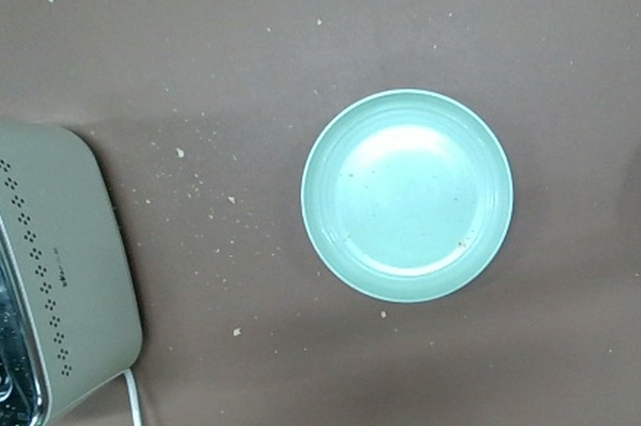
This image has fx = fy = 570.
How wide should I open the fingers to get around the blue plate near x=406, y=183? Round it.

~20 cm

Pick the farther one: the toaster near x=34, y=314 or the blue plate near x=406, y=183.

the blue plate

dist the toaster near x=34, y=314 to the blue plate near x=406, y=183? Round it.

~32 cm

